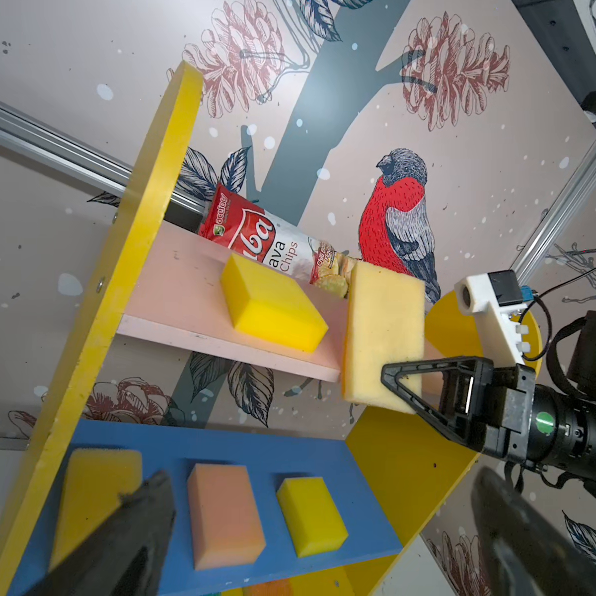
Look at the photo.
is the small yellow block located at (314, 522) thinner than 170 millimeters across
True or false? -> true
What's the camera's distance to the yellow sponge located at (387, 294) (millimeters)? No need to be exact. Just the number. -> 314
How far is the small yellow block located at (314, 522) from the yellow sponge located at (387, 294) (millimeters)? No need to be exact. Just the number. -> 313
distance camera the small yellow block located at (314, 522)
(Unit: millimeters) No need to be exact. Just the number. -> 437
